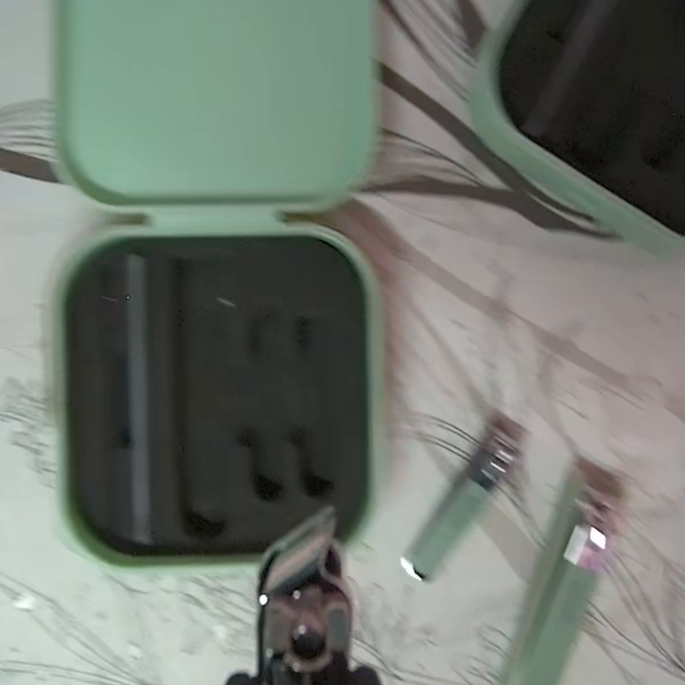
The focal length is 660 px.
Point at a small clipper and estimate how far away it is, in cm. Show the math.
Position in the image: (499, 449)
Opposite edges: (415, 578), (515, 423)
Size in pixels = √((515 - 415)² + (578 - 423)²) = 184 px
Physical size ≈ 6.2 cm
Depth = focal length × physical size / size in pixels = 660 × 6.2 / 184 = 22.2 cm
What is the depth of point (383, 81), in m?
0.229
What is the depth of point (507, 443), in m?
0.234
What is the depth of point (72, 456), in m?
0.213
